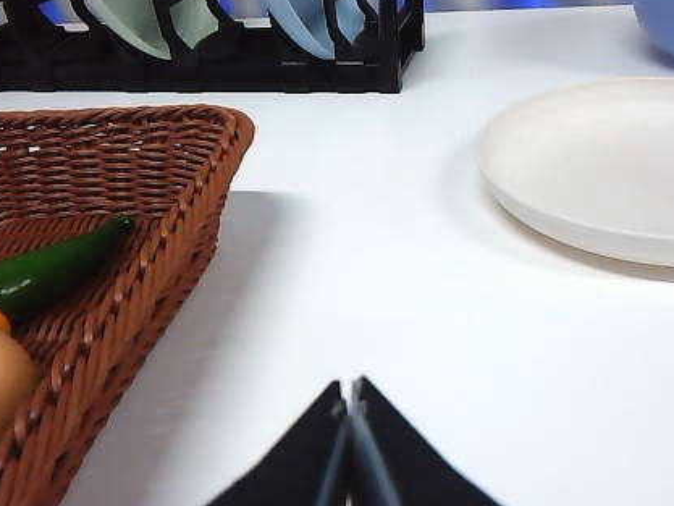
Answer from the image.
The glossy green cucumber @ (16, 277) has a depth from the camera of 309 mm.
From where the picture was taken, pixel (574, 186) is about 399 mm away.
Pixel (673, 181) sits 392 mm from the camera.
